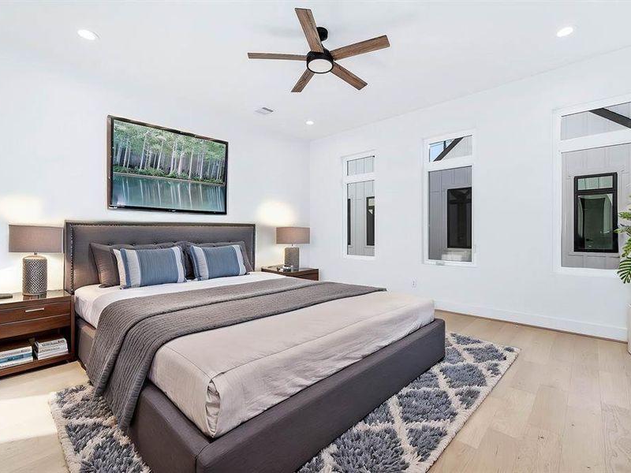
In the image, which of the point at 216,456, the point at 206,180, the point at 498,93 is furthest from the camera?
the point at 206,180

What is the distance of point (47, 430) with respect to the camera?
1940 millimetres

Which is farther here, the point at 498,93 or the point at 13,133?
the point at 498,93

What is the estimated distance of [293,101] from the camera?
4.16 meters

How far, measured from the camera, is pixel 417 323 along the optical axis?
7.94 ft

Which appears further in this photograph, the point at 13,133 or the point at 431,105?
the point at 431,105

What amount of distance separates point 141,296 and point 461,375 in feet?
8.63

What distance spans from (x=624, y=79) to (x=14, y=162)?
19.2ft

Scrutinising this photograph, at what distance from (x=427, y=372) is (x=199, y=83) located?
12.4 feet

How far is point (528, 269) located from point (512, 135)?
158cm

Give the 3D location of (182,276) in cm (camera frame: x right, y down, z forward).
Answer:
(-141, 42, 347)

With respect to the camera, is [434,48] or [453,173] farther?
[453,173]

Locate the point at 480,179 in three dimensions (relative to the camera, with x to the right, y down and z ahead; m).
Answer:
(2.09, -0.72, 3.91)

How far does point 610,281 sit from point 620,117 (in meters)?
1.65

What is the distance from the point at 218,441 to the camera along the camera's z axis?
124 centimetres

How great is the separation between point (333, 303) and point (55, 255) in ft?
9.55

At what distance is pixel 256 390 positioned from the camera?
1.40m

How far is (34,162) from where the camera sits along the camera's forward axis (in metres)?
3.21

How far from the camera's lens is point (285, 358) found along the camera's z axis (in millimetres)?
1523

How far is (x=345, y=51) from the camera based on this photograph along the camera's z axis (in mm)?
2559

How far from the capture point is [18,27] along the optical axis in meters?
2.79

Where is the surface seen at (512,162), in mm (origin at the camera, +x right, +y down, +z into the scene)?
(2327, -879, 3643)

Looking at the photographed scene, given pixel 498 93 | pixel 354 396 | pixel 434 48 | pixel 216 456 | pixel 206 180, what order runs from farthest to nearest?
pixel 206 180, pixel 498 93, pixel 434 48, pixel 354 396, pixel 216 456
